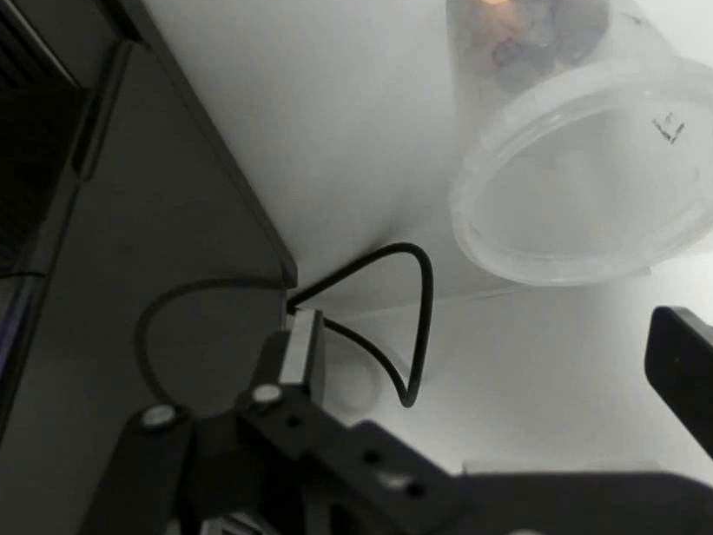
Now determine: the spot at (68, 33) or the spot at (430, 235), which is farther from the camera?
The spot at (430, 235).
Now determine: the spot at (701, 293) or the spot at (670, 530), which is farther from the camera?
The spot at (701, 293).
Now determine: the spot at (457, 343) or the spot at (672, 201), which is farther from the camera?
The spot at (457, 343).
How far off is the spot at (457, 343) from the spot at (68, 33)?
About 35 cm.
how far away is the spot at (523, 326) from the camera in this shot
About 47 cm.
